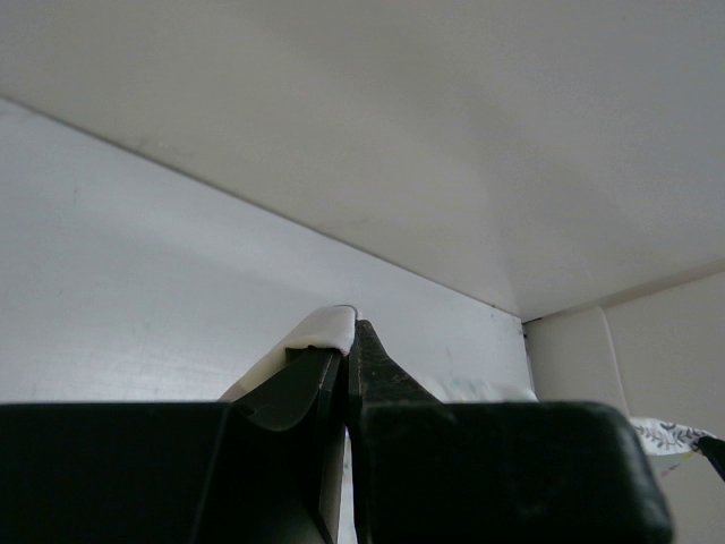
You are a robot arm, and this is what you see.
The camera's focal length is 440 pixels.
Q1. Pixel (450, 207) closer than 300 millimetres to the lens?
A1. no

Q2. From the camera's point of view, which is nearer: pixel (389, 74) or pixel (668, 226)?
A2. pixel (389, 74)

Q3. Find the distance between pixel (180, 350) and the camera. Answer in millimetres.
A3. 410

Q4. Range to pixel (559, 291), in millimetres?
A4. 808

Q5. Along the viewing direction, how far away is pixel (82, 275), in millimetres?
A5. 373

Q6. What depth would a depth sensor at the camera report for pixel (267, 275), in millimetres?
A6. 506

